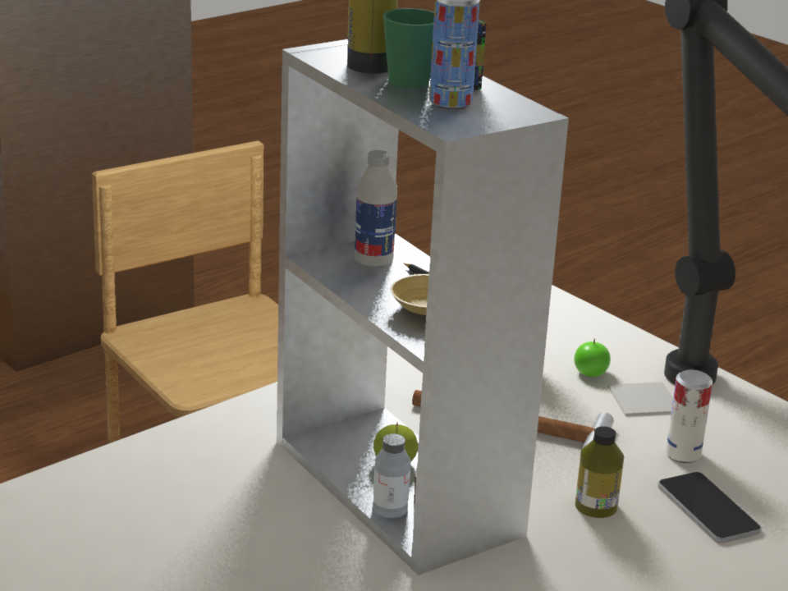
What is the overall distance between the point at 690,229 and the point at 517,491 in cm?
59.8

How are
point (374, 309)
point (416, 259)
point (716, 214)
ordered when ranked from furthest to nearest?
point (716, 214) → point (416, 259) → point (374, 309)

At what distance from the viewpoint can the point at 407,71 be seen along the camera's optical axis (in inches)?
77.96

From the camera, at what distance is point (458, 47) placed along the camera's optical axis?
6.204 feet

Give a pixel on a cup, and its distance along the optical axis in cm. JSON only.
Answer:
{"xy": [409, 46], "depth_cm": 196.2}

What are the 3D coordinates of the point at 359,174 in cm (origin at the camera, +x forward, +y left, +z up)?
(224.1, 4.9, 17.0)

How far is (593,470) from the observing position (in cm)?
220.9

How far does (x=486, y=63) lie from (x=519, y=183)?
17.025ft

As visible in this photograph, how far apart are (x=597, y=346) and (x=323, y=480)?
56.0 centimetres

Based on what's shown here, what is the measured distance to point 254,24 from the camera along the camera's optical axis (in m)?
7.39

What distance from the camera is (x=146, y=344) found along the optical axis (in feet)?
11.83

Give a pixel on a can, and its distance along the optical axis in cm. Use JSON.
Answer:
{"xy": [689, 416], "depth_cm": 234.0}

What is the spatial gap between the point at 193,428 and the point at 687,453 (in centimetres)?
74.0

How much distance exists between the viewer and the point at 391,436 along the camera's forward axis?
2.16m

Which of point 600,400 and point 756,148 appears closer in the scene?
point 600,400

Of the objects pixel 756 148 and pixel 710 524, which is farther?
pixel 756 148

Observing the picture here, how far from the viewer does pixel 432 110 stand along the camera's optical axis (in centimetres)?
192.4

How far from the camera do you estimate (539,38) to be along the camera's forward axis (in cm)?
740.2

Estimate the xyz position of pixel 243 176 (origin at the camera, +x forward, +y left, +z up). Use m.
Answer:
(3.693, 0.349, 0.277)
